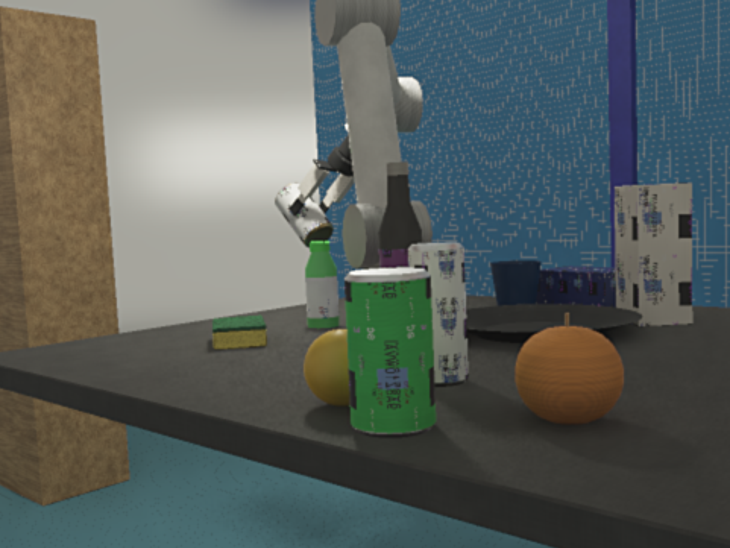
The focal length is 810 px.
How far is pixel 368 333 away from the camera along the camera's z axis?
0.59 m

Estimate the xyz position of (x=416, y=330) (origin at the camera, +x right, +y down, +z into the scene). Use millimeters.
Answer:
(38, 41, 593)

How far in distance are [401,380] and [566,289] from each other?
689mm

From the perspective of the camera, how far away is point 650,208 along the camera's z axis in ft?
3.47

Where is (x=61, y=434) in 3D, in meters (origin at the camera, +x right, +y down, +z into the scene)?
(-0.847, 0.449, 2.205)

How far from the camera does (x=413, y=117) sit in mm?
1429

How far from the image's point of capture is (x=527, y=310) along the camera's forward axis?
1157 mm

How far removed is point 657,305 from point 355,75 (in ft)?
1.76

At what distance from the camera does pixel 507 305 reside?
3.844 ft

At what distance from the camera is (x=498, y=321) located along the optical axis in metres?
1.13

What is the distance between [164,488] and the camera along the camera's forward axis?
7.518ft

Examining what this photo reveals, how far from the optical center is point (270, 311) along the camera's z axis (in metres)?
1.40

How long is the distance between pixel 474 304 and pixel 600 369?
80.0 cm

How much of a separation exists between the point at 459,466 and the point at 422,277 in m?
0.14

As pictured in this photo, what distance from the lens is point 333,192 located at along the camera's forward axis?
1562mm

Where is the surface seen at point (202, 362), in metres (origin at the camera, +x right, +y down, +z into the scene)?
(-0.192, 0.104, 0.944)

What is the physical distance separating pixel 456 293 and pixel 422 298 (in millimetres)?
165

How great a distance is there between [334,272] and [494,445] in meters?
0.64
